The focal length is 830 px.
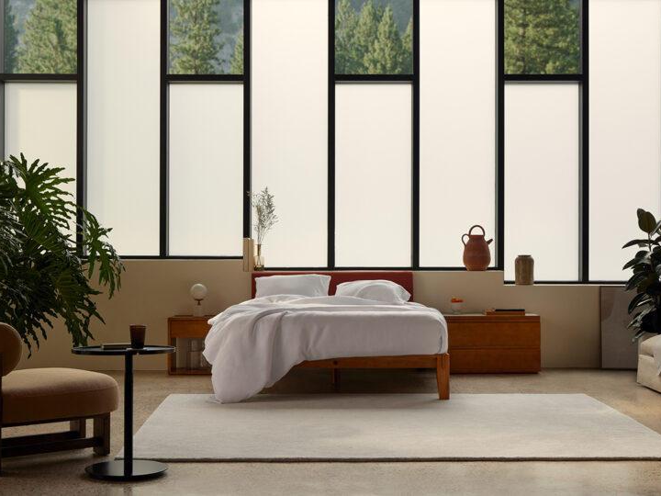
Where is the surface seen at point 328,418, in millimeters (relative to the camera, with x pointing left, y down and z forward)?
(13, 994, 4828)

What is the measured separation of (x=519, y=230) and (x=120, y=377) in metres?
3.81

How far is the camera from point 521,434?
437 centimetres

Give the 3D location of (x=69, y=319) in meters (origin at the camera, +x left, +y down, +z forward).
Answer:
(1.91, 0.52, 6.07)

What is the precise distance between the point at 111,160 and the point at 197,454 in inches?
172

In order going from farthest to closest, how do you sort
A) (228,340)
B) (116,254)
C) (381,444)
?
(116,254), (228,340), (381,444)

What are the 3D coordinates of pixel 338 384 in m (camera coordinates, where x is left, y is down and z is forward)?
(-0.06, 1.01, 6.11)

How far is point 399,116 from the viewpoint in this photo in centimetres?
775

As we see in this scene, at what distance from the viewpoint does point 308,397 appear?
18.4ft

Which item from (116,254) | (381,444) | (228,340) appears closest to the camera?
(381,444)

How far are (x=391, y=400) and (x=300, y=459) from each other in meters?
1.75

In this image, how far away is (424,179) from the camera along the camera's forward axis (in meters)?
7.70

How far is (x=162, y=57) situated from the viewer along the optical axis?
760 cm

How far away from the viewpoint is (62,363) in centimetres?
740

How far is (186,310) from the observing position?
7.42 metres

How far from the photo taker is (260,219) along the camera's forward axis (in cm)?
750

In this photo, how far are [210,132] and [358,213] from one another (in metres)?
1.56

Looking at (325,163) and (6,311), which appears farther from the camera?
(325,163)

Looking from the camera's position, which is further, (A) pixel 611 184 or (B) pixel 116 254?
(A) pixel 611 184

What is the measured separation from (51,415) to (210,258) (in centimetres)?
399

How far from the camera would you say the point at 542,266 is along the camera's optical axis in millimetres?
7719

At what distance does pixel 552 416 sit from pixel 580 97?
12.7 ft

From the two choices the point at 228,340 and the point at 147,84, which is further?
the point at 147,84
